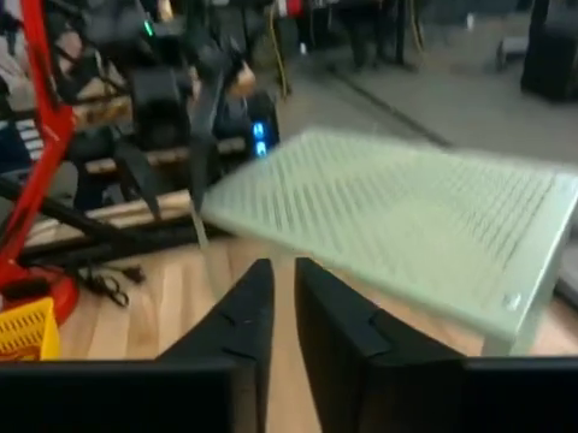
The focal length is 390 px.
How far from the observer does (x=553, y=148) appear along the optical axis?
254.9cm

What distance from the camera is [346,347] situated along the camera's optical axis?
0.227ft

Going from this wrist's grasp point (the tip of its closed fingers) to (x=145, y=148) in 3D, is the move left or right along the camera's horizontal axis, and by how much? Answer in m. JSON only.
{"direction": "left", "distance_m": 0.148}

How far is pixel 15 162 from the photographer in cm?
162.6

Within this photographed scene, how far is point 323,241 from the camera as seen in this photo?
0.347 metres

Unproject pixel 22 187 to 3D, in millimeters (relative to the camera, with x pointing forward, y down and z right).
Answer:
(524, -42, -381)

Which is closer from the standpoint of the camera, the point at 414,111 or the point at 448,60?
the point at 414,111

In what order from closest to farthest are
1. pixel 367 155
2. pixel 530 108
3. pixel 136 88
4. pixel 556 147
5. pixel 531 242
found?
pixel 531 242 < pixel 136 88 < pixel 367 155 < pixel 556 147 < pixel 530 108

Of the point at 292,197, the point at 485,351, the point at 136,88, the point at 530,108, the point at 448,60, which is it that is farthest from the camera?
the point at 448,60

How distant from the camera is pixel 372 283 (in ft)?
0.992

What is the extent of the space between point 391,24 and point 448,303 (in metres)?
4.733

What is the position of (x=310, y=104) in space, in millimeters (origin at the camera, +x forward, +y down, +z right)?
(3763, -1072, 190)

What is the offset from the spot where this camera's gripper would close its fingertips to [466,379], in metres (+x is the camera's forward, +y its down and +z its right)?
(-0.071, -0.002, 0.017)

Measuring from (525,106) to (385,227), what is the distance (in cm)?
336.2

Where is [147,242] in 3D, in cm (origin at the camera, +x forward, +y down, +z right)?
(60.7, 4.1, -22.6)

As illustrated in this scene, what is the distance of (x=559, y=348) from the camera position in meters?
0.411

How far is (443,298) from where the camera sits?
10.93 inches

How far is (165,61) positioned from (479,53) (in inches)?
185.85

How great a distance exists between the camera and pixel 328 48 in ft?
15.121

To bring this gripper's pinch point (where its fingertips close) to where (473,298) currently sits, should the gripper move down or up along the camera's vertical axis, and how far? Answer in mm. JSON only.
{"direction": "down", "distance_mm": 37}

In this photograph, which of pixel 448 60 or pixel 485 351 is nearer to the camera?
pixel 485 351

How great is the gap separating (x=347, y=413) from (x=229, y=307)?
0.092 ft

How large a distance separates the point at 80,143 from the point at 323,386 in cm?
38.4

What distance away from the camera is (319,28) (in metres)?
4.414

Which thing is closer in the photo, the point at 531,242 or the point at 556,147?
the point at 531,242

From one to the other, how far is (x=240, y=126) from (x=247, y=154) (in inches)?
1.80

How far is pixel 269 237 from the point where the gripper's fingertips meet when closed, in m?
0.252
